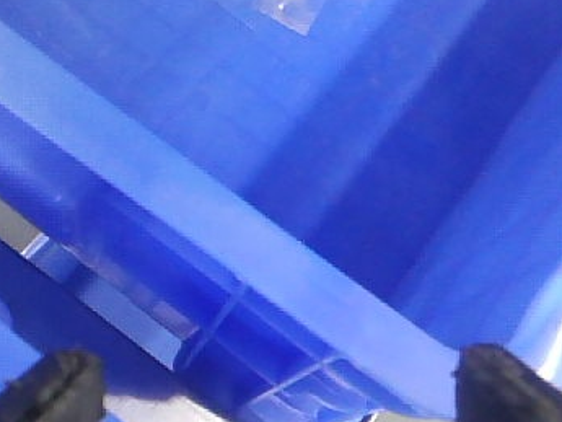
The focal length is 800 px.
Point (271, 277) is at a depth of 177 mm.
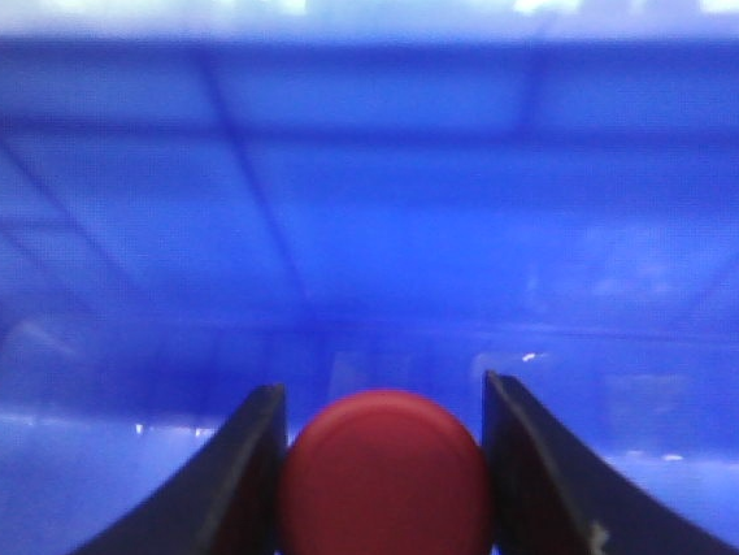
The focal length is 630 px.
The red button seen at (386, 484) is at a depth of 100 mm.
